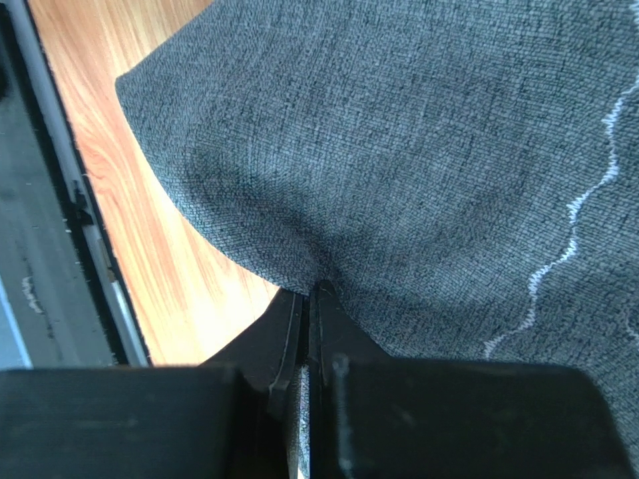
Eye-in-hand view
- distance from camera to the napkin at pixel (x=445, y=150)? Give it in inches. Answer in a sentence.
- In camera coordinates, the napkin at pixel (x=445, y=150) has a depth of 4.6 inches.
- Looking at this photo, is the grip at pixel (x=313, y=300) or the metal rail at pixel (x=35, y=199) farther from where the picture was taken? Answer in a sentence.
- Of the two, the grip at pixel (x=313, y=300) and the metal rail at pixel (x=35, y=199), the farther is the metal rail.
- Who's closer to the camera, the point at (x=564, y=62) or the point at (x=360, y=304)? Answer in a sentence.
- Of the point at (x=564, y=62) and the point at (x=360, y=304), nearest the camera position is the point at (x=564, y=62).
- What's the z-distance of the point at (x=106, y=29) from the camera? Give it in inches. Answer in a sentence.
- Looking through the camera, the point at (x=106, y=29) is about 7.9 inches away.
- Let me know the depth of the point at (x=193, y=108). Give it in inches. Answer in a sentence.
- The depth of the point at (x=193, y=108) is 5.1 inches.
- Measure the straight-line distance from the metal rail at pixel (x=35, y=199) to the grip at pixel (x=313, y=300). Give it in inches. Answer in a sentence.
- From the metal rail at pixel (x=35, y=199) to the grip at pixel (x=313, y=300) it is 9.6 inches.
